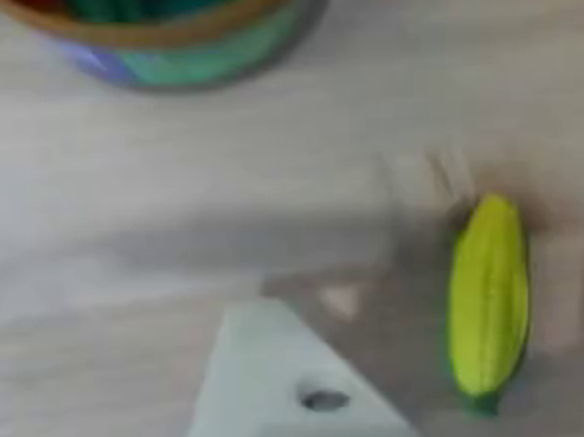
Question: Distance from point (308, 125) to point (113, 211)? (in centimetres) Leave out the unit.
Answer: 8.8

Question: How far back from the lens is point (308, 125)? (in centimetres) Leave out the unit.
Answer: 32.4

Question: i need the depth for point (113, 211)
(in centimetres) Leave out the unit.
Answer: 32.0

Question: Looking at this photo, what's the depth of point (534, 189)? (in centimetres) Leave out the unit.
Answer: 31.7

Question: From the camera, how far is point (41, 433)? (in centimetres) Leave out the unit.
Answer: 30.9

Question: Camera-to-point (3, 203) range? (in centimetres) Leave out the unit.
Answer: 32.2

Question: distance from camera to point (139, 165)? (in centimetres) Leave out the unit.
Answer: 32.3

